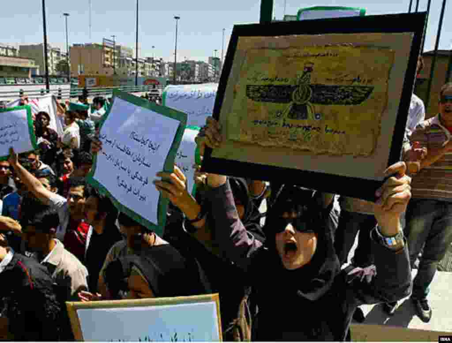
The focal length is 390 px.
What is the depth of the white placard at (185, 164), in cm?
218.9
